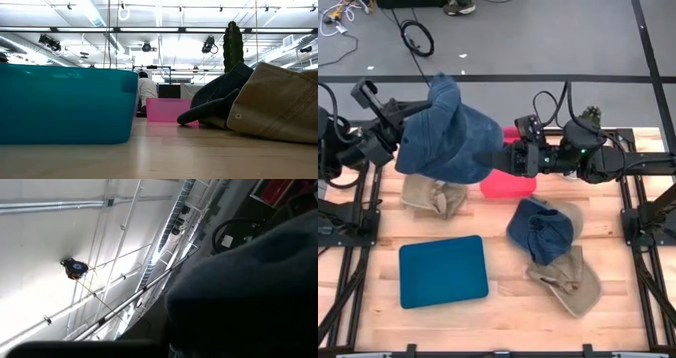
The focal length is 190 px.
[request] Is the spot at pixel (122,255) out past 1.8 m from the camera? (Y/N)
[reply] Y
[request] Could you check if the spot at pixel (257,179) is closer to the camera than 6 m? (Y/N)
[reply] Y
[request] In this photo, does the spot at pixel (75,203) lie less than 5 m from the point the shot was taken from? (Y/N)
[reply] Y
